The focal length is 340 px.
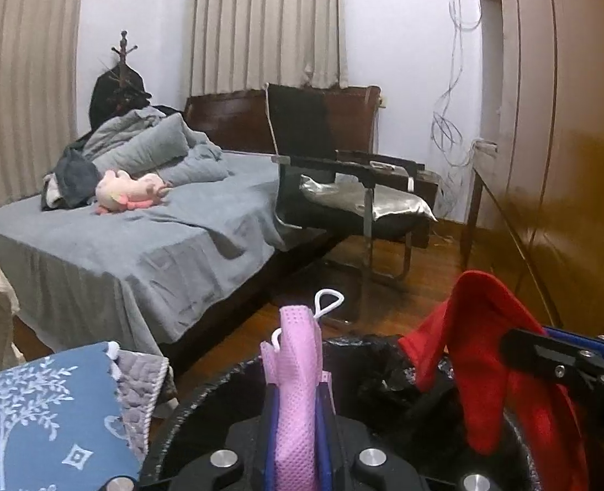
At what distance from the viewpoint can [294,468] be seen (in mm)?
83

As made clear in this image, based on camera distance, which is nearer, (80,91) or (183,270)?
(183,270)

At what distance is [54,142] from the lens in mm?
2133

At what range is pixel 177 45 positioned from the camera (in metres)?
2.766

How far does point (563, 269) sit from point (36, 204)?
2.123 metres

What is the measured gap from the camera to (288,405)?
100mm

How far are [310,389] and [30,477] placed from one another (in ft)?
0.992

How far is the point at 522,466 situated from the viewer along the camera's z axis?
19.1 cm

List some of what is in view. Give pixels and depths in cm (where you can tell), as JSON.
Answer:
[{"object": "pink mesh face mask", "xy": [296, 427]}, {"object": "red cloth", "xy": [489, 349], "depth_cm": 14.5}, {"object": "black-lined trash bin", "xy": [374, 366], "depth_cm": 34.2}, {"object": "wooden wardrobe", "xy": [599, 151]}]

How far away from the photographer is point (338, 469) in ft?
0.219

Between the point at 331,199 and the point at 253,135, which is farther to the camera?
the point at 253,135

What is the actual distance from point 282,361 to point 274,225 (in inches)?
48.47

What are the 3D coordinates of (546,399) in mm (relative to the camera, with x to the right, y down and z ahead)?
(116, 65, 115)

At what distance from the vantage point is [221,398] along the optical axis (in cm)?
29.8

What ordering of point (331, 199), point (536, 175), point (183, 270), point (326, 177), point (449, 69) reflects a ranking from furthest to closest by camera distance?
point (449, 69), point (326, 177), point (331, 199), point (183, 270), point (536, 175)

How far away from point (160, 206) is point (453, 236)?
2.011 m

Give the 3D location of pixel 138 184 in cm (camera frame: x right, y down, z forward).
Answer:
(-59.1, -24.5, 112.7)

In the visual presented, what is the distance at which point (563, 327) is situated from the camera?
30.4cm
